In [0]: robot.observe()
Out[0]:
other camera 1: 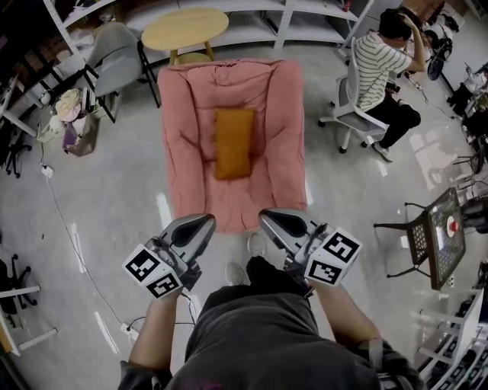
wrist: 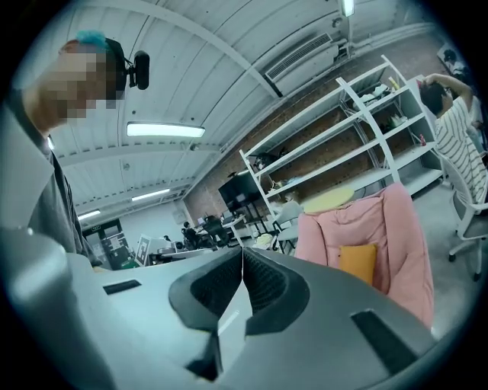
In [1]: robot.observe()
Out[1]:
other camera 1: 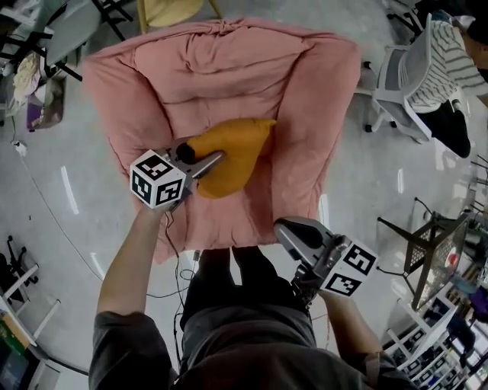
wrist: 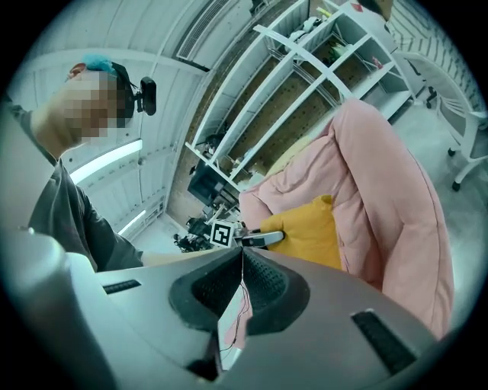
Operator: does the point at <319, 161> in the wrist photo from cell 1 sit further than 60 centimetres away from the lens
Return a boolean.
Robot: false
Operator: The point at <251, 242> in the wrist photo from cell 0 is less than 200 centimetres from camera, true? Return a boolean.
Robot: false
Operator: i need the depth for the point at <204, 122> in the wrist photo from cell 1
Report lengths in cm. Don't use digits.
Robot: one hundred fifty-five centimetres
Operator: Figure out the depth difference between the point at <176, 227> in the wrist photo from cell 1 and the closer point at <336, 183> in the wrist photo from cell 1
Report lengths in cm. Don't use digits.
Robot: four hundred ninety-one centimetres
